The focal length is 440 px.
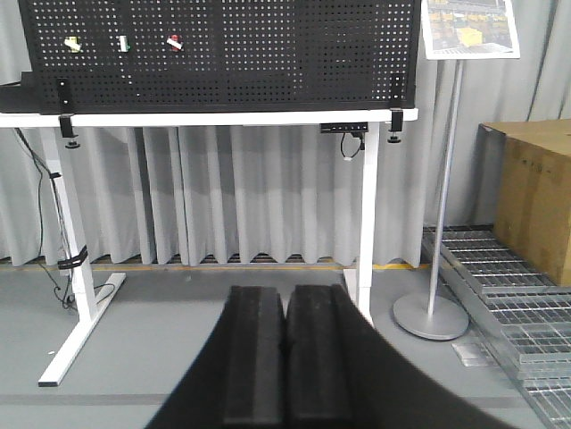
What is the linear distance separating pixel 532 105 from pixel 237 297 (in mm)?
2270

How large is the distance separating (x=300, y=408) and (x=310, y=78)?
1.155 metres

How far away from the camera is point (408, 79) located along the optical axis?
117.7 cm

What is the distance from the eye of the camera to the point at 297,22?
3.677ft

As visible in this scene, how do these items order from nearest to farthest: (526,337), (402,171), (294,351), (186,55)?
(294,351), (186,55), (526,337), (402,171)

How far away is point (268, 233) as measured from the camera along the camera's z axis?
209.5cm

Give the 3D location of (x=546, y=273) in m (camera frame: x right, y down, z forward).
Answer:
(0.943, 0.261, 1.611)

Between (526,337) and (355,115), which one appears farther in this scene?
(526,337)

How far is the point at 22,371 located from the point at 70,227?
49.1 cm

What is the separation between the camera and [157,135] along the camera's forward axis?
189.9 centimetres

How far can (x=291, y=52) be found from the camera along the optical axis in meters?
1.144

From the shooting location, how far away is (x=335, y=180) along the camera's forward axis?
197.7cm

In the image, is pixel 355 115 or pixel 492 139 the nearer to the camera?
pixel 355 115

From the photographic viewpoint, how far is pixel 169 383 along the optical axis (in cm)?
140.3

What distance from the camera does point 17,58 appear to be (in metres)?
1.827

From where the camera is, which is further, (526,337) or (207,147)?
(207,147)

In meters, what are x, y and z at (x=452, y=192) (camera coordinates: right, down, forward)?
(0.815, -0.039, 2.158)

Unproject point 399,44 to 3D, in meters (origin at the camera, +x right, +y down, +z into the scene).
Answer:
(0.296, -0.405, 1.151)

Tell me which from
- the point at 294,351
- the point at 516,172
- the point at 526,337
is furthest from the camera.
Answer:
the point at 516,172

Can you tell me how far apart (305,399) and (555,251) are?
175.3cm

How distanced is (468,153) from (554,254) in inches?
26.73

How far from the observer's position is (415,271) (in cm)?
208.2
